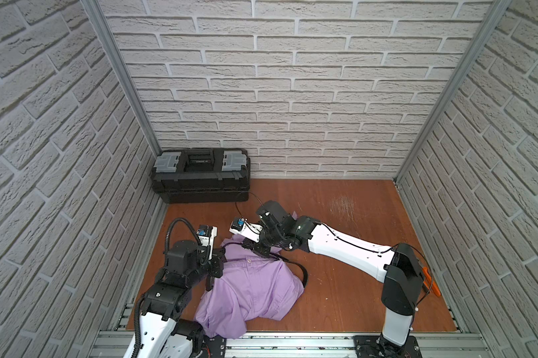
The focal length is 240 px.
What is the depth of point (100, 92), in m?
0.766
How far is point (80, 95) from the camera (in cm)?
68.0
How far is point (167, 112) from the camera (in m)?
0.998
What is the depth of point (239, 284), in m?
0.759
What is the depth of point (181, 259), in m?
0.535
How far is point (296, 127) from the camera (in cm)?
105.8
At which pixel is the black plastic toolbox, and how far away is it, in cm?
(179, 175), 99.5 cm
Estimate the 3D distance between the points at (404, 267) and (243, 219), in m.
0.404
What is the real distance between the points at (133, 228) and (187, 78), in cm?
61.9
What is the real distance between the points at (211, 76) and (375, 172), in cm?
90.4
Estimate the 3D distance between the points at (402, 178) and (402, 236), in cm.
35.9
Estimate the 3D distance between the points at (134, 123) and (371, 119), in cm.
97.6
